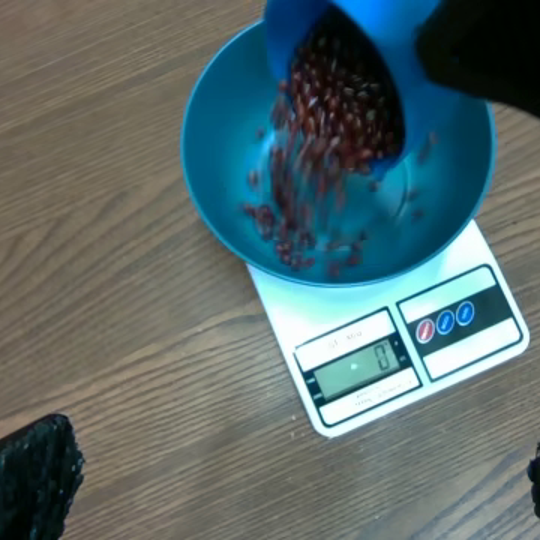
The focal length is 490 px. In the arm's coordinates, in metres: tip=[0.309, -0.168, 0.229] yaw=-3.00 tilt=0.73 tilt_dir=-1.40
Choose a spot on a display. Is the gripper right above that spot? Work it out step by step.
Display: pixel (360, 368)
Spot straight below the gripper: (323, 419)
Error right in the image ≈ 0.024 m
Error up in the image ≈ 0.031 m
Image right, in the arm's axes = (cos(yaw), sin(yaw)) = (cos(-3.00), sin(-3.00)) = (-0.990, -0.141)
Image up, in the arm's axes = (-sin(yaw), cos(yaw)) = (0.141, -0.990)
Move = error right * image right + error up * image up = 0.024 * (-0.990, -0.141) + 0.031 * (0.141, -0.990) = (-0.019, -0.034) m
Goal = tip + move = (0.309, -0.168) + (-0.019, -0.034) = (0.290, -0.202) m
Distance to move = sqrt((-0.019)^2 + (-0.034)^2) = 0.039 m
Lined up (within 0.02 m)? 0.039 >= 0.02, so no
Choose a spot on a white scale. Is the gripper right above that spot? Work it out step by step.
White scale: pixel (383, 342)
Spot straight below the gripper: (323, 419)
Error right in the image ≈ 0.038 m
Error up in the image ≈ 0.047 m
Image right, in the arm's axes = (cos(yaw), sin(yaw)) = (cos(-3.00), sin(-3.00)) = (-0.990, -0.141)
Image up, in the arm's axes = (-sin(yaw), cos(yaw)) = (0.141, -0.990)
Move = error right * image right + error up * image up = 0.038 * (-0.990, -0.141) + 0.047 * (0.141, -0.990) = (-0.031, -0.052) m
Goal = tip + move = (0.309, -0.168) + (-0.031, -0.052) = (0.278, -0.220) m
Distance to move = sqrt((-0.031)^2 + (-0.052)^2) = 0.061 m
Lined up (within 0.02 m)? 0.061 >= 0.02, so no
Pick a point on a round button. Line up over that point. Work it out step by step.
Round button: pixel (467, 309)
Spot straight below the gripper: (323, 419)
Error right in the image ≈ 0.094 m
Error up in the image ≈ 0.068 m
Image right, in the arm's axes = (cos(yaw), sin(yaw)) = (cos(-3.00), sin(-3.00)) = (-0.990, -0.141)
Image up, in the arm's axes = (-sin(yaw), cos(yaw)) = (0.141, -0.990)
Move = error right * image right + error up * image up = 0.094 * (-0.990, -0.141) + 0.068 * (0.141, -0.990) = (-0.083, -0.081) m
Goal = tip + move = (0.309, -0.168) + (-0.083, -0.081) = (0.226, -0.249) m
Distance to move = sqrt((-0.083)^2 + (-0.081)^2) = 0.116 m
Lined up to begin with (within 0.02 m)? 0.116 >= 0.02, so no
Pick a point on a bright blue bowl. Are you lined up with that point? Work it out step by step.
Bright blue bowl: pixel (443, 179)
Spot straight below the gripper: (323, 419)
Error right in the image ≈ 0.075 m
Error up in the image ≈ 0.144 m
Image right, in the arm's axes = (cos(yaw), sin(yaw)) = (cos(-3.00), sin(-3.00)) = (-0.990, -0.141)
Image up, in the arm's axes = (-sin(yaw), cos(yaw)) = (0.141, -0.990)
Move = error right * image right + error up * image up = 0.075 * (-0.990, -0.141) + 0.144 * (0.141, -0.990) = (-0.054, -0.153) m
Goal = tip + move = (0.309, -0.168) + (-0.054, -0.153) = (0.255, -0.321) m
Distance to move = sqrt((-0.054)^2 + (-0.153)^2) = 0.162 m
Lined up (within 0.02 m)? 0.162 >= 0.02, so no
